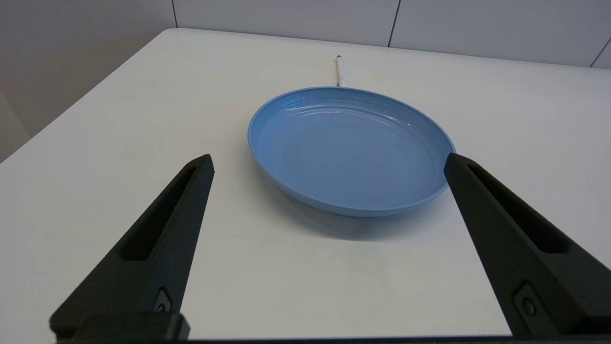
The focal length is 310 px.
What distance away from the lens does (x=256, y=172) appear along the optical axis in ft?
0.950

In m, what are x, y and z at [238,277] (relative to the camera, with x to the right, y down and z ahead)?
(-0.048, 0.069, 0.208)

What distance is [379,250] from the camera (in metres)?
0.234

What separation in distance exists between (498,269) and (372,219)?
0.558ft

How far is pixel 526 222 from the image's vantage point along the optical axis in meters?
0.084

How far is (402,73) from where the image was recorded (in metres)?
0.500

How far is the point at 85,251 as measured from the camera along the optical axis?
21.3 cm

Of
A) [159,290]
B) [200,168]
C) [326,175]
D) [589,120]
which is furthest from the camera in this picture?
[589,120]

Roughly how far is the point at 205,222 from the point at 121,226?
2.41 inches

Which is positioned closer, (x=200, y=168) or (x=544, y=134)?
(x=200, y=168)

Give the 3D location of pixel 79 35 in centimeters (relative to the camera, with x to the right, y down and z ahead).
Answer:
(-44.2, -26.9, 58.4)

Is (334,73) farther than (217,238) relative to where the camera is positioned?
Yes

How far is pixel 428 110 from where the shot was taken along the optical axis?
41.2cm

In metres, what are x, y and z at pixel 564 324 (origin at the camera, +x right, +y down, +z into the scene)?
(0.054, 0.031, 0.064)

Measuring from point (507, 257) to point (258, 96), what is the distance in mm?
362

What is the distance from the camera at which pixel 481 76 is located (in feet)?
1.712

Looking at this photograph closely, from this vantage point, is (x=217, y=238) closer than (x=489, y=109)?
Yes

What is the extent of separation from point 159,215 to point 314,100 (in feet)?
0.970

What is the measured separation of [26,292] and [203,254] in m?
0.105

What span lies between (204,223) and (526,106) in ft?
1.547

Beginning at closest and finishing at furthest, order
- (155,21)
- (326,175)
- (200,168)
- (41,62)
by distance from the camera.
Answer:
(200,168) → (326,175) → (155,21) → (41,62)

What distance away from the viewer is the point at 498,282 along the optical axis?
0.284ft

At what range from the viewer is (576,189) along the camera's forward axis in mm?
311
